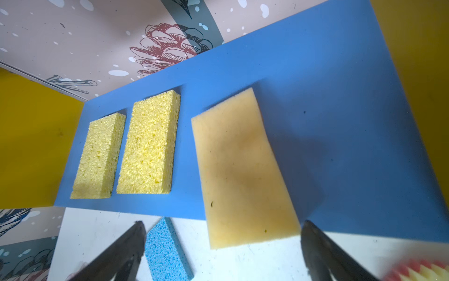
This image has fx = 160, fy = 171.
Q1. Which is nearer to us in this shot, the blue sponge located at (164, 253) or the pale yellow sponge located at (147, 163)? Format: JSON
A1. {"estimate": "pale yellow sponge"}

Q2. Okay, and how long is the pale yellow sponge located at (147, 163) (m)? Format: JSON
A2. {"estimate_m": 0.117}

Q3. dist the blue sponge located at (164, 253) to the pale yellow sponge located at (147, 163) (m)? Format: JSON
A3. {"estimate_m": 0.220}

